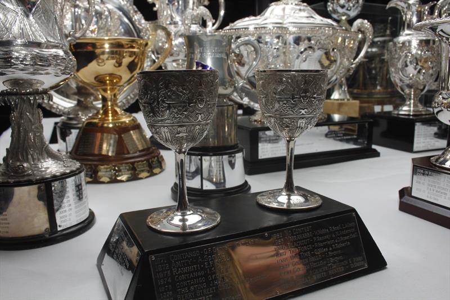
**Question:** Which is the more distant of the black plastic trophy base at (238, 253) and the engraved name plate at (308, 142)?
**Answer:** the engraved name plate

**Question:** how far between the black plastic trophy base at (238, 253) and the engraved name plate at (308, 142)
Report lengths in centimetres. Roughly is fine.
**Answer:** 55 centimetres

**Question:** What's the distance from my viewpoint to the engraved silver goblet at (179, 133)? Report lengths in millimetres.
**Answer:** 572 millimetres

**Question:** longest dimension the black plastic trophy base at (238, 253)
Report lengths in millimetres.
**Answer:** 259 millimetres

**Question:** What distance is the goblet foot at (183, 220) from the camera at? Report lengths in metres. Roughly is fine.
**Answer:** 0.60 metres

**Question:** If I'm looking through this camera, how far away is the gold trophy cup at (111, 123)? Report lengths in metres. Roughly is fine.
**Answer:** 0.99 metres

